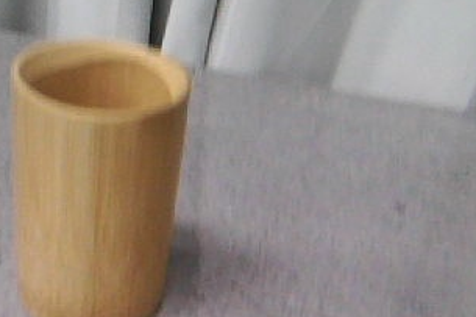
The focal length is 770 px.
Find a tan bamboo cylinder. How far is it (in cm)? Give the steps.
Position in the image: (103, 206)
Opposite edges: (14, 187), (177, 187)
Size in the image = 177 − 14 = 163 px
Physical size ≈ 7.5 cm
Distance from the camera = focal length × physical size ÷ size in the image = 770 × 7.5 ÷ 163 = 35.4 cm
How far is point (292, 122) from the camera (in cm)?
61.9
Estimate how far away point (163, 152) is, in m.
0.34
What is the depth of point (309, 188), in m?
0.54
